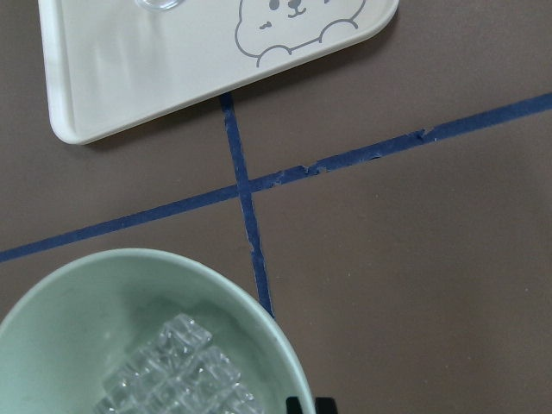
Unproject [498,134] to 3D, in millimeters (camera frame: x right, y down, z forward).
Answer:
(138, -44, 248)

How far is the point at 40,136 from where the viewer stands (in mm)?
381

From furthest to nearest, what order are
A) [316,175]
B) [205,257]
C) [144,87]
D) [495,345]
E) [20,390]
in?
[144,87] > [205,257] > [316,175] > [495,345] > [20,390]

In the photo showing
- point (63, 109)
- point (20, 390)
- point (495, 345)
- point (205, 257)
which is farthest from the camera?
point (63, 109)

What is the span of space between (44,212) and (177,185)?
0.476 feet

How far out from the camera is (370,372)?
261mm

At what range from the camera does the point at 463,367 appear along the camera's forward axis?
0.243 m

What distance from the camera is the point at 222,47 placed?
0.319 m

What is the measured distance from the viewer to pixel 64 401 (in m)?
0.189

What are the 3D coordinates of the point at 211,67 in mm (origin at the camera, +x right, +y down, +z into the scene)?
(-52, -111, 320)

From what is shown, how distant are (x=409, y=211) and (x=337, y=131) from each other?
0.245 feet

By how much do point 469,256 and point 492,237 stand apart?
1.7cm

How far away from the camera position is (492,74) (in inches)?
9.94

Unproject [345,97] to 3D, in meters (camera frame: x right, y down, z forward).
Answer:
(0.049, -0.077, 0.283)

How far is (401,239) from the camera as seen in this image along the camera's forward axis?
262 millimetres

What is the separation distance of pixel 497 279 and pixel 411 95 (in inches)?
5.10

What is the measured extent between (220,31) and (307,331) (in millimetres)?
242

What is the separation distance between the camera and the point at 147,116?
325 mm

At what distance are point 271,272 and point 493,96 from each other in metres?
0.188

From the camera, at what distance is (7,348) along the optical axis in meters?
0.180

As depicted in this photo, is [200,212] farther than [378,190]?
Yes

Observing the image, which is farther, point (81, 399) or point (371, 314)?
point (371, 314)

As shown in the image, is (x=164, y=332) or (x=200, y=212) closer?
(x=164, y=332)
